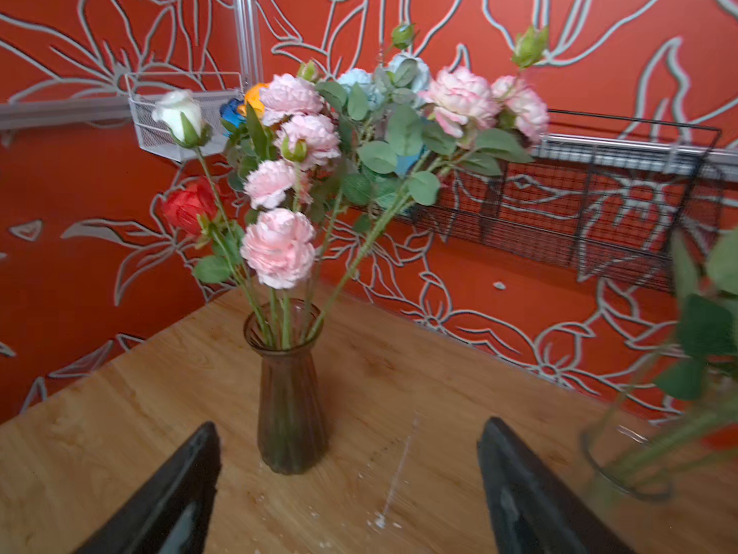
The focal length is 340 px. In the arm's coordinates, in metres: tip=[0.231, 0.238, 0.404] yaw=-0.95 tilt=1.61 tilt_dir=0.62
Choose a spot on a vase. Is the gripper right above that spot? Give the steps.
Vase: at (291, 434)
Spot straight below the gripper: below the picture
Error right in the picture ≈ -0.085 m
Error up in the picture ≈ 0.243 m
Picture right, in the arm's axes = (cos(yaw), sin(yaw)) = (cos(-0.95), sin(-0.95)) = (0.582, -0.813)
Picture up, in the arm's axes = (-sin(yaw), cos(yaw)) = (0.813, 0.582)
Move = error right × picture right + error up × picture up = -0.085 × (0.582, -0.813) + 0.243 × (0.813, 0.582) = (0.148, 0.211) m
New position = tip + move = (0.231, 0.238) + (0.148, 0.211) = (0.379, 0.449) m
Length of the move = √(0.148² + 0.211²) = 0.258 m
Lined up (within 0.02 m)? 0.258 ≥ 0.02, so no
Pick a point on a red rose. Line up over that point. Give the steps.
Red rose: at (191, 201)
Spot straight below the gripper: below the picture
Error right in the picture ≈ -0.188 m
Error up in the picture ≈ 0.323 m
Picture right, in the arm's axes = (cos(yaw), sin(yaw)) = (cos(-0.95), sin(-0.95)) = (0.582, -0.813)
Picture up, in the arm's axes = (-sin(yaw), cos(yaw)) = (0.813, 0.582)
Move = error right × picture right + error up × picture up = -0.188 × (0.582, -0.813) + 0.323 × (0.813, 0.582) = (0.153, 0.341) m
New position = tip + move = (0.231, 0.238) + (0.153, 0.341) = (0.384, 0.579) m
Length of the move = √(0.153² + 0.341²) = 0.374 m
Lined up before moving (within 0.02 m)? 0.374 ≥ 0.02, so no
